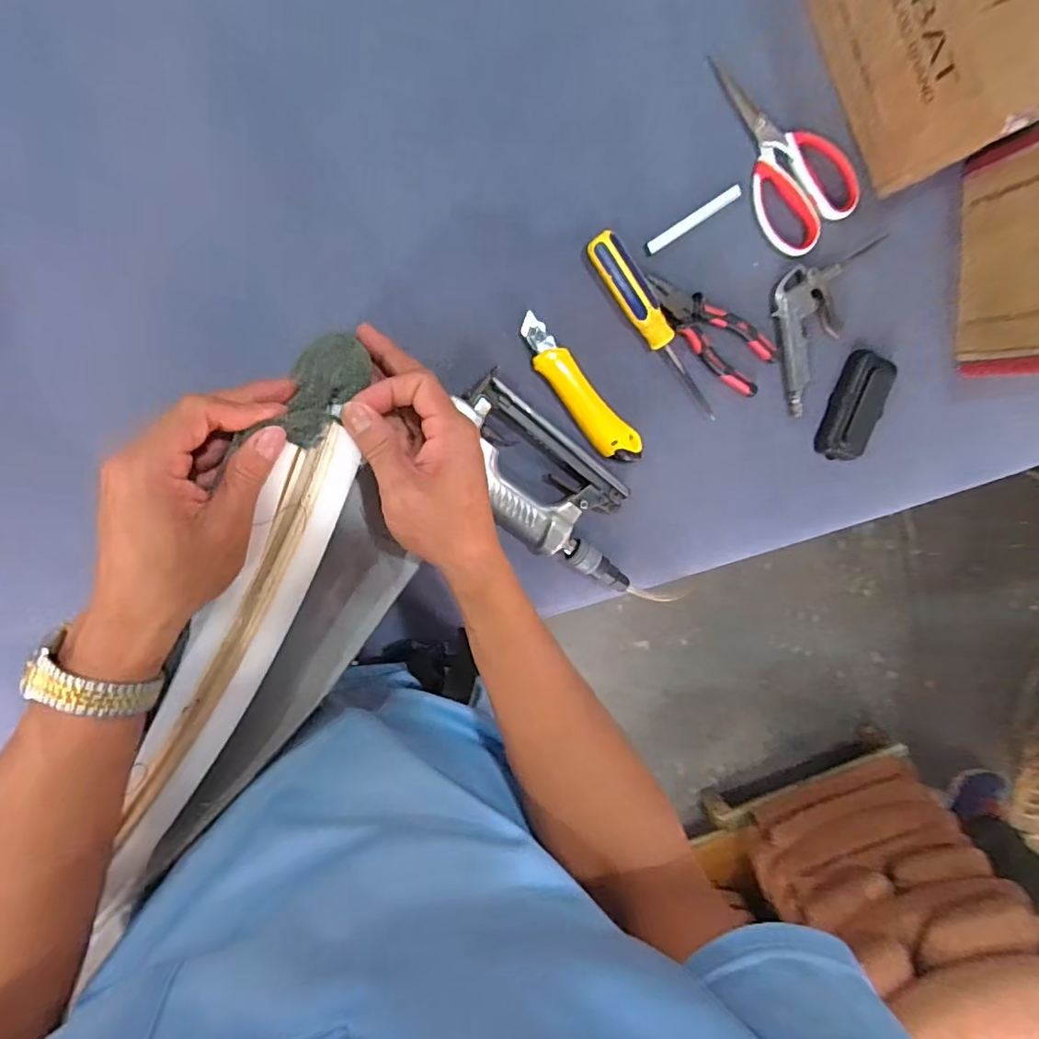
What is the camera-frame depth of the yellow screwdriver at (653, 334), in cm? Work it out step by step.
Edge pixels: (594, 236), (713, 415)
True size across the line of sight ≈ 19.8 cm
Size in pixels = √((713 - 594)² + (415 - 236)²) = 215 px
Focal length ≈ 560 px
Depth = focal length · true size / size in pixels = 560 · 19.8 / 215 = 51.6 cm
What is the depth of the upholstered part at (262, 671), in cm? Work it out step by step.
Edge pixels: (357, 340), (73, 1002)
True size across the line of sight ≈ 44.8 cm
Size in pixels = √((357 - 73)² + (1002 - 340)²) = 720 px
Depth = focal length · true size / size in pixels = 560 · 44.8 / 720 = 34.8 cm
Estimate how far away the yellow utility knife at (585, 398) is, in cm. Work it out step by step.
Edge pixels: (520, 325), (634, 461)
True size across the line of sight ≈ 16.8 cm
Size in pixels = √((634 - 520)² + (461 - 325)²) = 177 px
Depth = focal length · true size / size in pixels = 560 · 16.8 / 177 = 53.2 cm
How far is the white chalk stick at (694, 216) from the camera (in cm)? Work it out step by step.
Edge pixels: (646, 252), (741, 189)
True size across the line of sight ≈ 10.7 cm
Size in pixels = √((741 - 646)² + (252 - 189)²) = 114 px
Depth = focal length · true size / size in pixels = 560 · 10.7 / 114 = 52.6 cm
